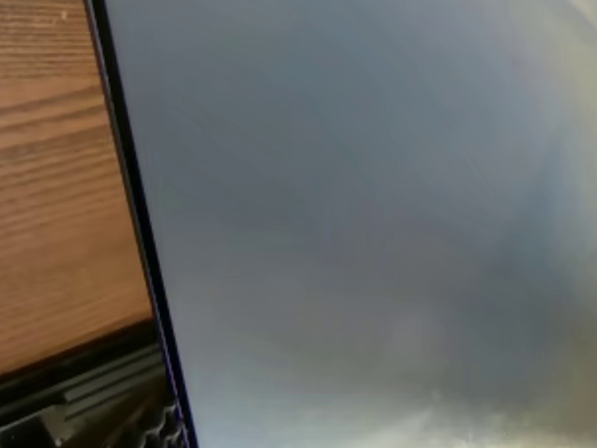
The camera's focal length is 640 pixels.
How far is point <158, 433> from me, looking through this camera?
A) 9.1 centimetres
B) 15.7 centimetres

A

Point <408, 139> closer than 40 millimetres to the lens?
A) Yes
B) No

B

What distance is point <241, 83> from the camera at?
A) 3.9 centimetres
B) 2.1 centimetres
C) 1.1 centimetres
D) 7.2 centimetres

D

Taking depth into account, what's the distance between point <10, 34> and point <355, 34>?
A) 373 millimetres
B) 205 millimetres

B

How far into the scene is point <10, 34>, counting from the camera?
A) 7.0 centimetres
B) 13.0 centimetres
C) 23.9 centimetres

C

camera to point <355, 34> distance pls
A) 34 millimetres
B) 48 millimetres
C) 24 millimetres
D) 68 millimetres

D

